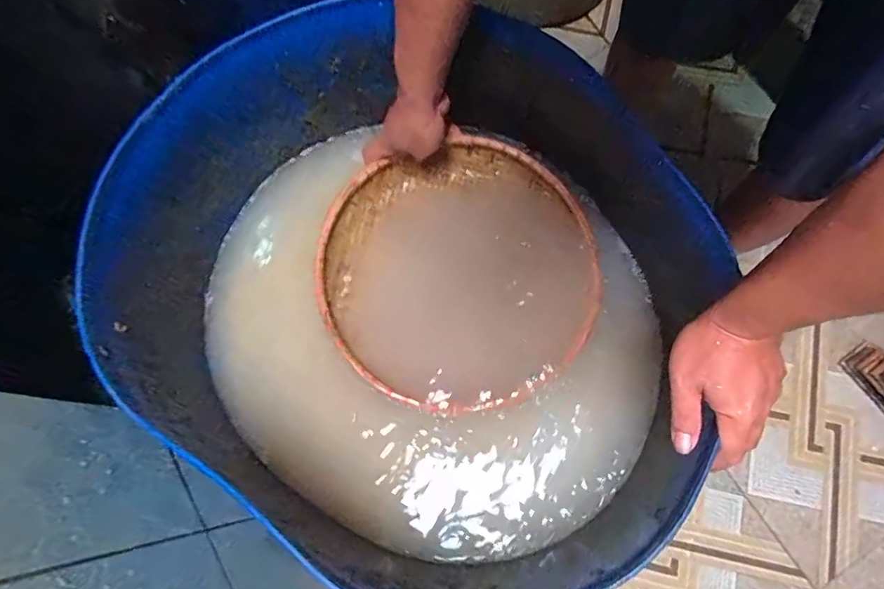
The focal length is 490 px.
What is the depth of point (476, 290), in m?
0.60
